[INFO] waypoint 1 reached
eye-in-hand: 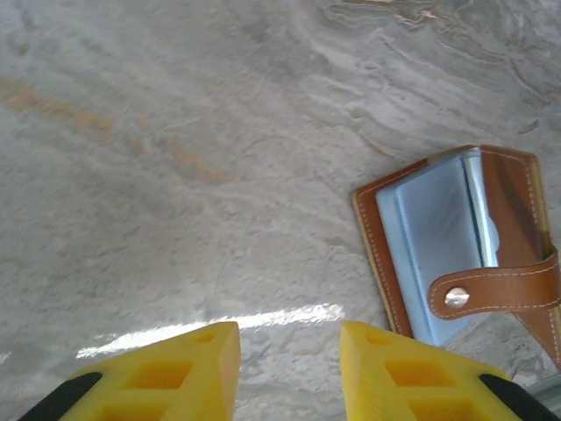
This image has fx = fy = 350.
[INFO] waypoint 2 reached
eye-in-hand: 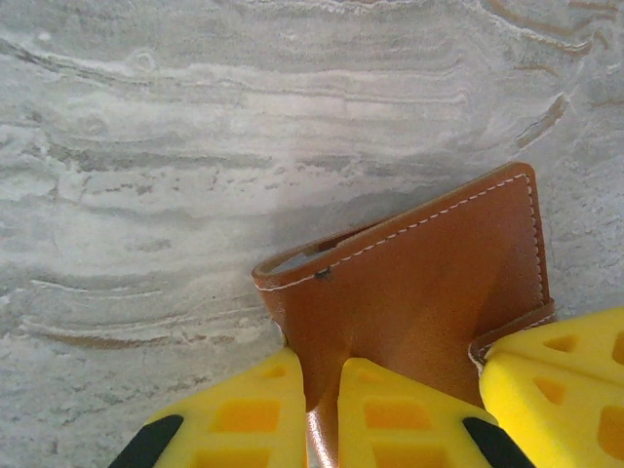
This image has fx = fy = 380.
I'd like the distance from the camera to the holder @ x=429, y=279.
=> 3.6 in
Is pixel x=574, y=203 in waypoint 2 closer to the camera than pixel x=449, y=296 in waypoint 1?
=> yes
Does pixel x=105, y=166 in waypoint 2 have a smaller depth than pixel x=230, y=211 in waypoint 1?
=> yes
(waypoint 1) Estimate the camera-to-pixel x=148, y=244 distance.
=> 5.8 in
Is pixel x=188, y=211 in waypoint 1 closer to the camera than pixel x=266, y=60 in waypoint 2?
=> no
